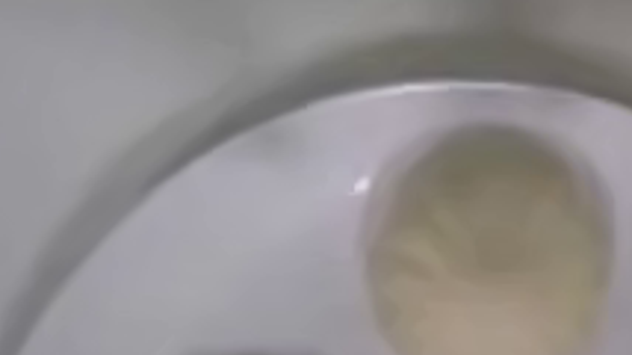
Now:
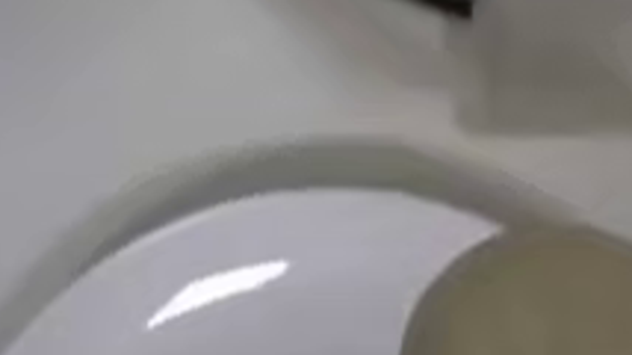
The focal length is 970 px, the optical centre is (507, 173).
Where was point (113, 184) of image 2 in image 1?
[180, 89]
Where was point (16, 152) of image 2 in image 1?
[60, 52]
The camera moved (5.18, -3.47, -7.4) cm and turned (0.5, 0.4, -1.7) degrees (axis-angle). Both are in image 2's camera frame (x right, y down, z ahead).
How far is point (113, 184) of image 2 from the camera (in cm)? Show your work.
Match in image 1: (180, 89)
Lens distortion: small
With the camera's turn undone = (180, 89) rotated by (-0.5, -0.4, 1.7) degrees = (175, 88)
Parallax in y = 88 - 184 = -96 px
Pixels from centre = 88 - 173 = -85 px
Depth = (focal length * move down - pixels from centre * move ahead) / parallax = (970 * (-3.47) - (-85) * (-7.4)) / (-96) = (-3365.9 - 629) / (-96) = -3994.9 / (-96) = 41.6 cm
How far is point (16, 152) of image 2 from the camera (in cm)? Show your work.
Match in image 1: (60, 52)
Lens distortion: small
With the camera's turn undone = (60, 52) rotated by (-0.5, -0.4, 1.7) degrees = (56, 47)
Parallax in y = 47 - 152 = -105 px
Pixels from centre = 47 - 173 = -126 px
Depth = (focal length * move down - pixels from centre * move ahead) / parallax = (970 * (-3.47) - (-126) * (-7.4)) / (-105) = (-3365.9 - 932.4) / (-105) = -4298.3 / (-105) = 40.9 cm
